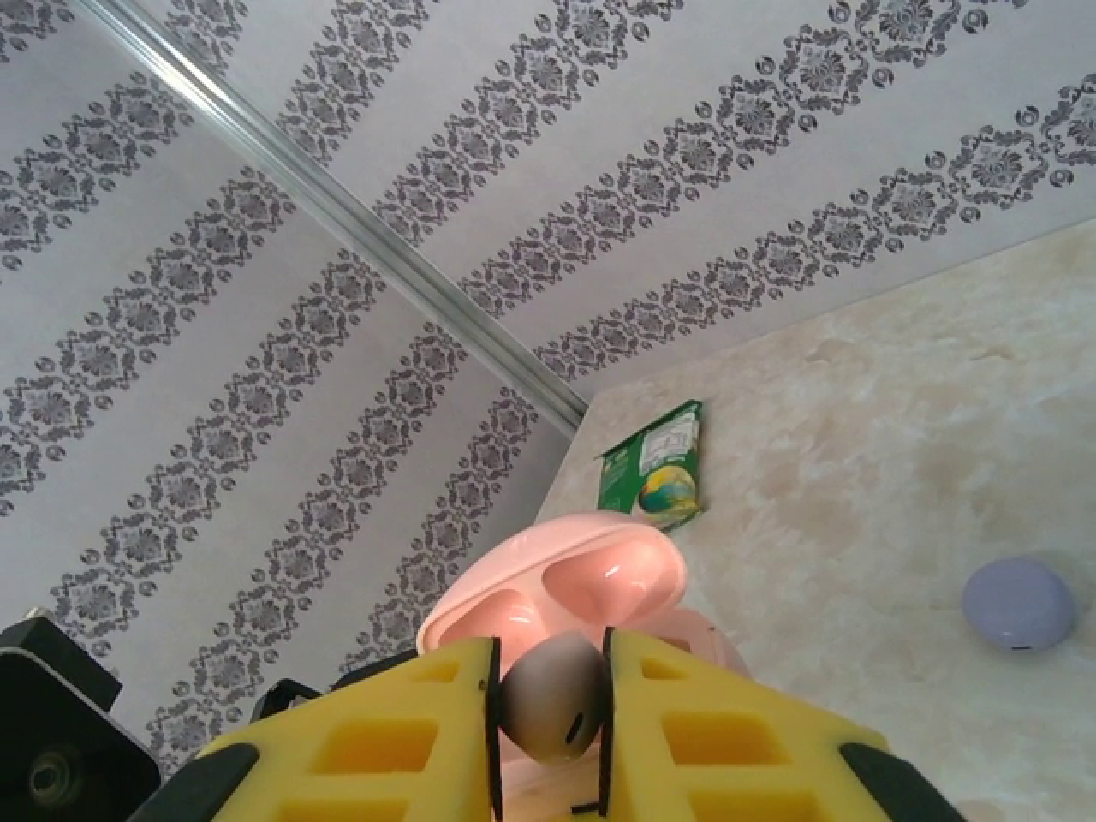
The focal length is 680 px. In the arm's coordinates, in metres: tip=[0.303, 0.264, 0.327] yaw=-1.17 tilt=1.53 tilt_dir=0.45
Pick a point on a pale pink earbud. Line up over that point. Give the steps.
Pale pink earbud: at (552, 699)
Where the gripper would land: (552, 672)
Gap right in the image ≈ 0.002 m
Gap up in the image ≈ -0.007 m
Image right, in the arm's axes = (cos(yaw), sin(yaw)) = (cos(-1.17), sin(-1.17)) = (0.390, -0.921)
Image up, in the arm's axes = (-sin(yaw), cos(yaw)) = (0.921, 0.390)
Move = gap right × image right + gap up × image up = 0.002 × (0.390, -0.921) + (-0.007) × (0.921, 0.390) = (-0.006, -0.005) m
Goal = tip + move = (0.303, 0.264) + (-0.006, -0.005) = (0.297, 0.259) m
Length of the move = √((-0.006)² + (-0.005)²) = 0.008 m
Already lined up (within 0.02 m)? 0.008 < 0.02, so yes
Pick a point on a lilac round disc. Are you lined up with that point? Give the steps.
Lilac round disc: at (1019, 603)
Where the gripper would land: (552, 672)
Gap right in the image ≈ 0.047 m
Gap up in the image ≈ 0.184 m
Image right, in the arm's axes = (cos(yaw), sin(yaw)) = (cos(-1.17), sin(-1.17)) = (0.390, -0.921)
Image up, in the arm's axes = (-sin(yaw), cos(yaw)) = (0.921, 0.390)
Move = gap right × image right + gap up × image up = 0.047 × (0.390, -0.921) + 0.184 × (0.921, 0.390) = (0.188, 0.028) m
Goal = tip + move = (0.303, 0.264) + (0.188, 0.028) = (0.491, 0.292) m
Length of the move = √(0.188² + 0.028²) = 0.190 m
Lined up (within 0.02 m)? 0.190 ≥ 0.02, so no
